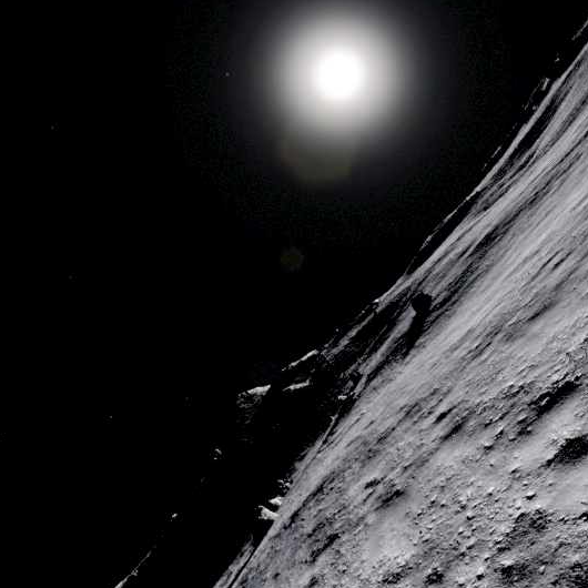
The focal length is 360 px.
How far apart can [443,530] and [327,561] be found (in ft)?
12.2

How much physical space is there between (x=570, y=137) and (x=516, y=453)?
33269 mm

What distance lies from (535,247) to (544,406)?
9995mm

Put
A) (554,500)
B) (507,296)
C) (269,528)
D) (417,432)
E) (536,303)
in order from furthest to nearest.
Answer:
(269,528)
(507,296)
(417,432)
(536,303)
(554,500)

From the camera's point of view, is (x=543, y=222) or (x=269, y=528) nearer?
(x=543, y=222)

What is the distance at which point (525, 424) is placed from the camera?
14.0 feet

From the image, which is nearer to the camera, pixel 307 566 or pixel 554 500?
pixel 554 500

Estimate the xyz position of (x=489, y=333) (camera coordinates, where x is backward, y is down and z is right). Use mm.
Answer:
(-8594, 968, 4652)

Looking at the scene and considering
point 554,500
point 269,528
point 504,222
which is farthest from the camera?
point 504,222

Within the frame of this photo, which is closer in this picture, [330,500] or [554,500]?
[554,500]

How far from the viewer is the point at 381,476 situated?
25.5ft

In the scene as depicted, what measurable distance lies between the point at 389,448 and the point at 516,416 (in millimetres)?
4850

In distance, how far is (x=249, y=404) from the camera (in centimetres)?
7355

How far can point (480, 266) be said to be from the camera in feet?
67.8

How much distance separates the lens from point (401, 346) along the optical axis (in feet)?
81.8

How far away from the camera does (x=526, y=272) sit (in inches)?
411

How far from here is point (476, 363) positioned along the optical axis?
7.79m

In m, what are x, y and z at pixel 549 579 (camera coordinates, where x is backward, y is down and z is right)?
(-2.50, 2.03, 1.81)

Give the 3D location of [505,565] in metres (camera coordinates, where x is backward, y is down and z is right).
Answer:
(-2.93, 2.27, 1.76)

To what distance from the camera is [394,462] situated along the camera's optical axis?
25.2 ft

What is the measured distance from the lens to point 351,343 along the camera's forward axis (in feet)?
179

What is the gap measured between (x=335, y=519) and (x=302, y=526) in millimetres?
3588

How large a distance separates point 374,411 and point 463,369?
8.85m
